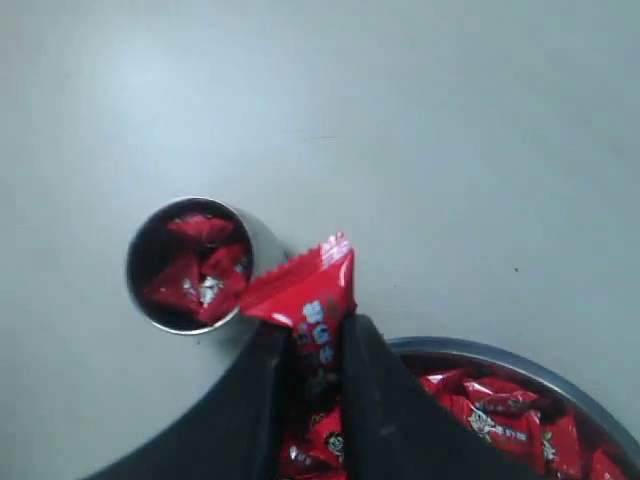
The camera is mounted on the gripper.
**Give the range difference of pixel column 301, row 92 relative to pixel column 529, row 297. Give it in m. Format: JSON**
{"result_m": 0.048}

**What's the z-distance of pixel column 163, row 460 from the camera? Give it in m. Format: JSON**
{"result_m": 0.062}

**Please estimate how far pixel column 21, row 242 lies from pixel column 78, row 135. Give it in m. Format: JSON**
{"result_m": 0.084}

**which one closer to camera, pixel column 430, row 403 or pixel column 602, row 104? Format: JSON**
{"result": "pixel column 430, row 403"}

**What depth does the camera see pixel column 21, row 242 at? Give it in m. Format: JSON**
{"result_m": 0.344}

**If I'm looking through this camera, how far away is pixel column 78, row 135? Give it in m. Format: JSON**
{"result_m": 0.355}

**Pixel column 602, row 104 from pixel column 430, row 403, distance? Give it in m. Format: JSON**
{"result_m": 0.291}

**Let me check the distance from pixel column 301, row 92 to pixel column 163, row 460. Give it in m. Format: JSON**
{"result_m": 0.297}

